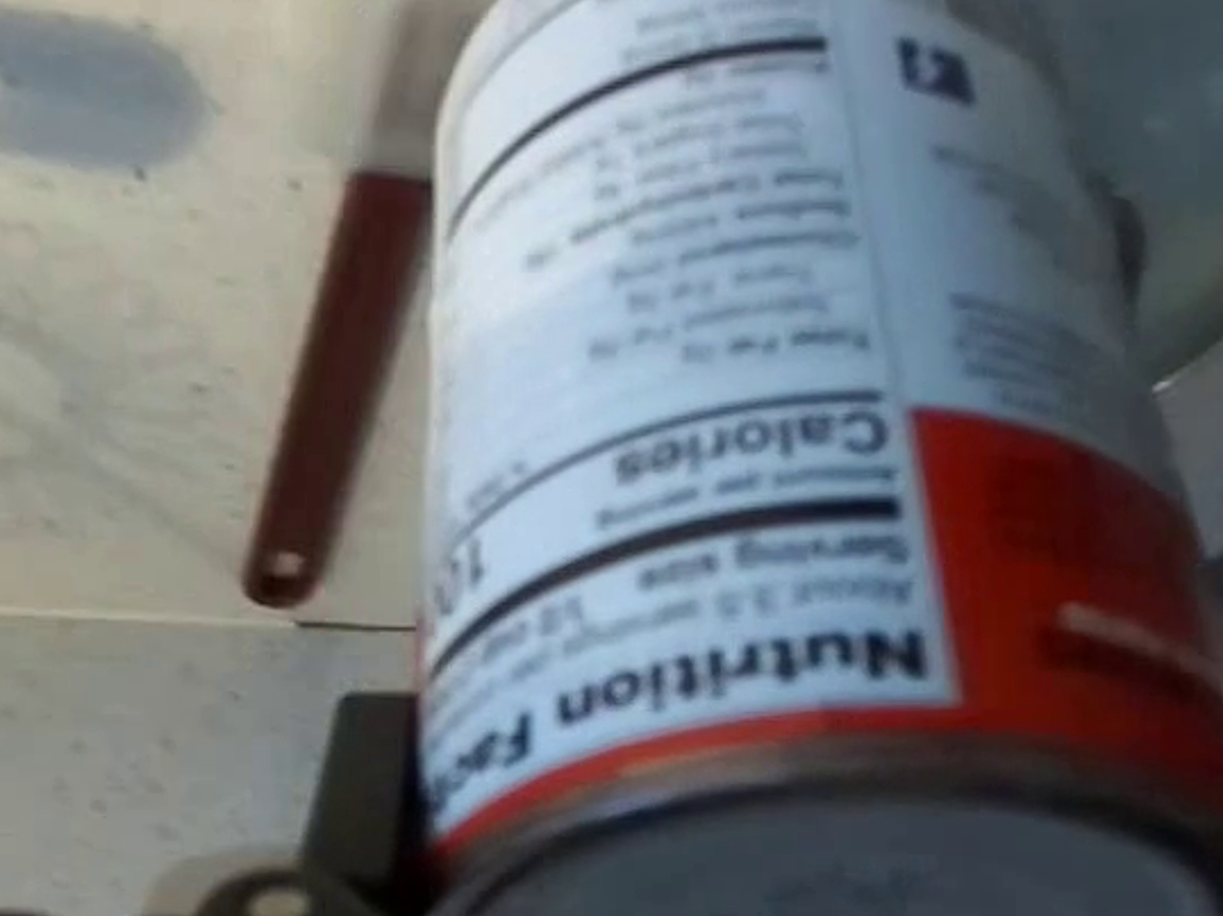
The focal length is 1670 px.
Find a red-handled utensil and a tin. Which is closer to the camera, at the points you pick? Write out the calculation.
Red-handled utensil: at (346, 378), depth ~ 38.3 cm
Tin: at (699, 310), depth ~ 14.2 cm
Comparison: 14.2 < 38.3
Closer: tin
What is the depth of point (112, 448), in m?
0.41
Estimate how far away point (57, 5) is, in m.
0.30
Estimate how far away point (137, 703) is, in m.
0.47
